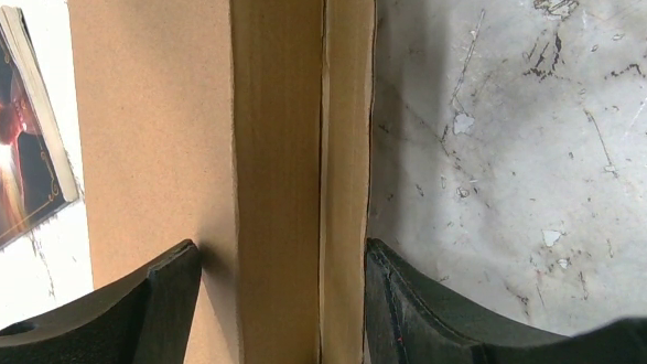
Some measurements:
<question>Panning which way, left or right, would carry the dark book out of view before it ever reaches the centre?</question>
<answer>Right</answer>
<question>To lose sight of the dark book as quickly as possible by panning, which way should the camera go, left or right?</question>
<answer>Right</answer>
